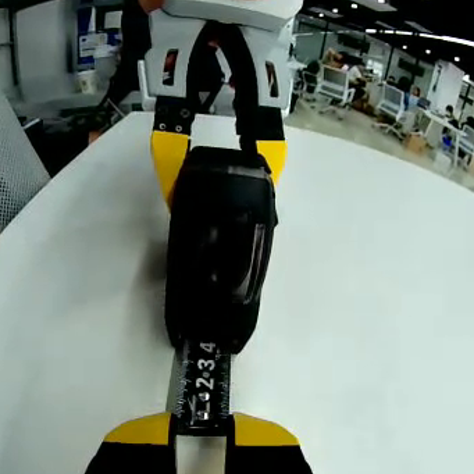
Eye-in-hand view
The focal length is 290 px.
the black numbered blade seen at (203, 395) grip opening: 22 mm
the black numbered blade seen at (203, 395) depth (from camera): 122 mm
